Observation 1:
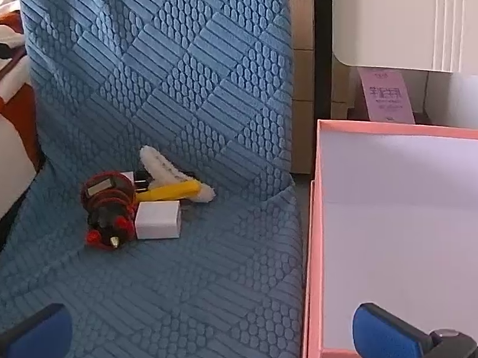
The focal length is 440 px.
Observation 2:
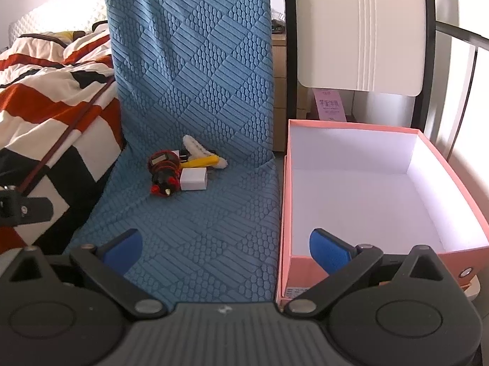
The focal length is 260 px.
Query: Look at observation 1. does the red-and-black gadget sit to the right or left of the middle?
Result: left
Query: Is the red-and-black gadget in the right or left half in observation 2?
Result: left
